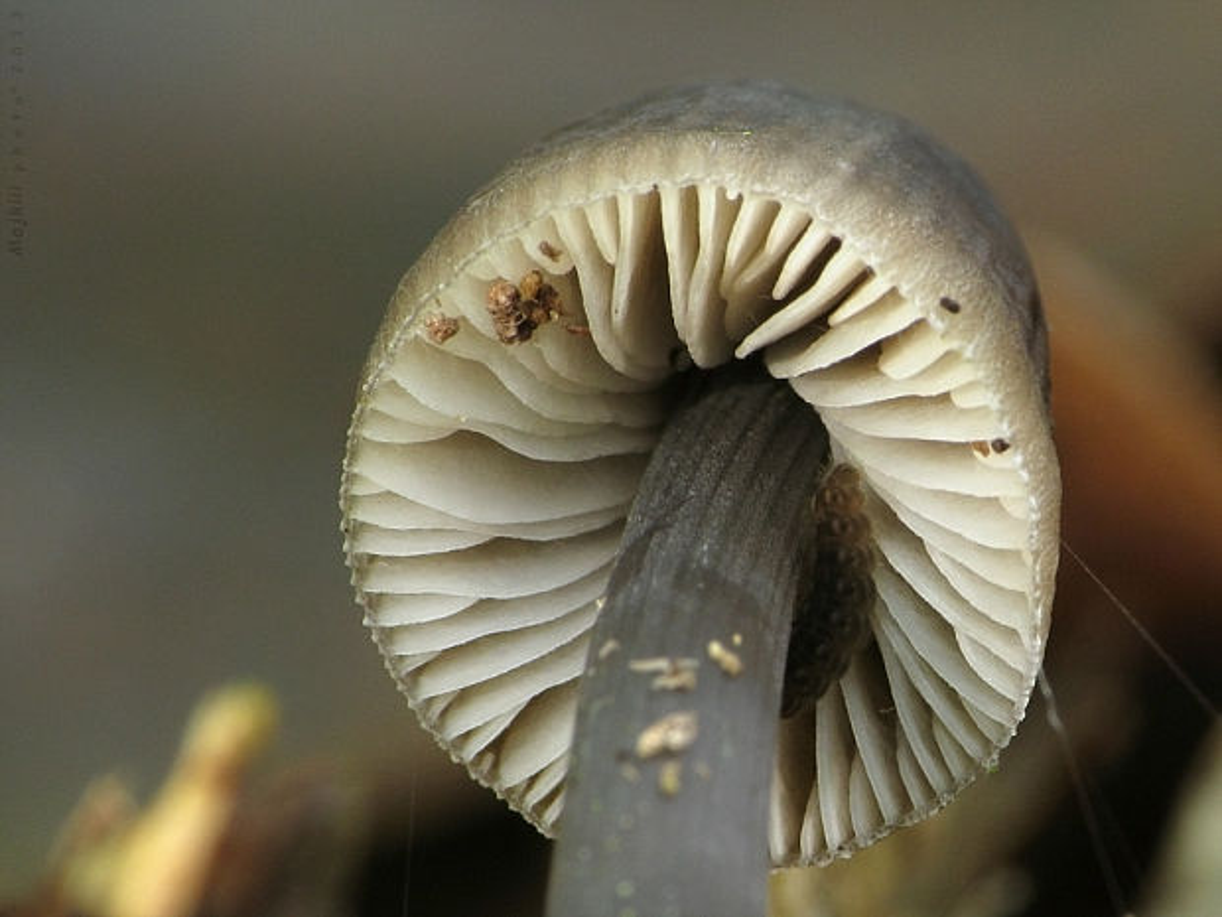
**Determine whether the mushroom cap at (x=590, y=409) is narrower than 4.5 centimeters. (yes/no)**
Yes.

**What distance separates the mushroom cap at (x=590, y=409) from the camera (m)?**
0.059

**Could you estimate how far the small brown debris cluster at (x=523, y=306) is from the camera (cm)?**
5.5

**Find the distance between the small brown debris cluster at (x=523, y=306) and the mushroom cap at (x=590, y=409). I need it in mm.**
6

